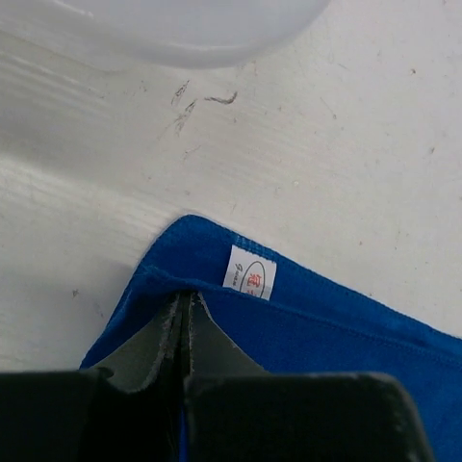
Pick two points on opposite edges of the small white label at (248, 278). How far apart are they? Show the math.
True size ≈ 1.8 cm
Opposite edges: (244, 292), (256, 255)
Size in the image = √((256 - 244)² + (292 - 255)²) = 39 px
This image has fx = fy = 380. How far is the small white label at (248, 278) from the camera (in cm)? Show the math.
Distance = focal length · true size / size in the image = 380 · 1.8 / 39 = 17.5 cm
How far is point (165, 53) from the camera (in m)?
0.169
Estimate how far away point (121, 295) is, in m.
0.161
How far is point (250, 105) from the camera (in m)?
0.181
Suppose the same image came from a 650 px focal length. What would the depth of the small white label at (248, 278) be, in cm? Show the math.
Distance = focal length · true size / size in the image = 650 · 1.8 / 39 = 30.0 cm
